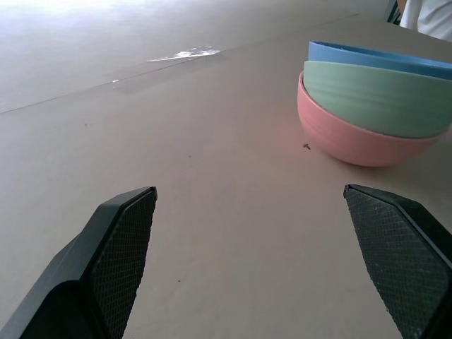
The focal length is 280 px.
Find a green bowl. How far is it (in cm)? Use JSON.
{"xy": [385, 102], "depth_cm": 19.6}
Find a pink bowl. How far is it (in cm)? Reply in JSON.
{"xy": [355, 145], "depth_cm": 22.3}
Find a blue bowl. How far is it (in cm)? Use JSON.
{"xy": [328, 52], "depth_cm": 20.9}
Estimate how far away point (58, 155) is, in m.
0.228
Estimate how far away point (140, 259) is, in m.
0.085
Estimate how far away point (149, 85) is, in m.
0.324
